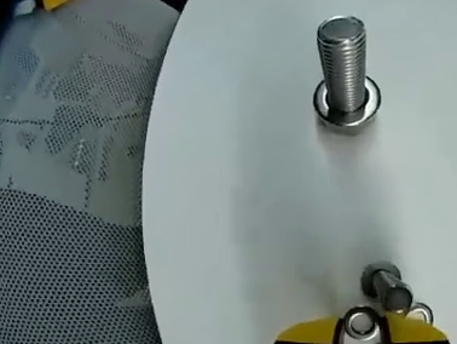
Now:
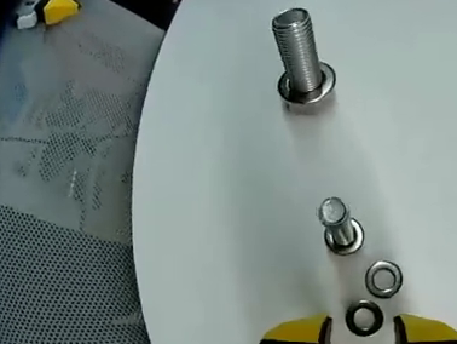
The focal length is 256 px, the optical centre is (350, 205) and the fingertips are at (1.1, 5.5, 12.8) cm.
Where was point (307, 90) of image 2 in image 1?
[348, 110]
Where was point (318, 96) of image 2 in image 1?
[360, 118]
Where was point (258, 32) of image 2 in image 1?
[282, 19]
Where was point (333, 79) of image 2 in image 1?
[377, 98]
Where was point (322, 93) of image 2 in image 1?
[364, 115]
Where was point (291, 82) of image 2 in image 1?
[330, 98]
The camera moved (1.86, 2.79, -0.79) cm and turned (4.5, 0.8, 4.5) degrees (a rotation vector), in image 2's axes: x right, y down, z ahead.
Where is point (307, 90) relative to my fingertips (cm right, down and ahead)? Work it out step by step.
Match in image 1: (348, 110)
Lens distortion: too large to triangulate
Depth: about 14.1 cm
Right of the camera: about -2.6 cm
Down from the camera: about -6.9 cm
Offset = (right, down, depth) - fingertips = (-2.6, -6.9, 14.1) - (1.1, 5.5, 12.8) = (-3.7, -12.4, 1.3) cm
Between the fingers? no
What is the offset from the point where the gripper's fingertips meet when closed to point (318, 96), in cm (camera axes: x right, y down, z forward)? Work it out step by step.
Match in image 1: (360, 118)
Lens distortion: too large to triangulate
Depth: about 14.1 cm
Right of the camera: about -1.9 cm
Down from the camera: about -6.5 cm
Offset = (right, down, depth) - fingertips = (-1.9, -6.5, 14.1) - (1.1, 5.5, 12.8) = (-3.0, -12.0, 1.3) cm
Between the fingers? no
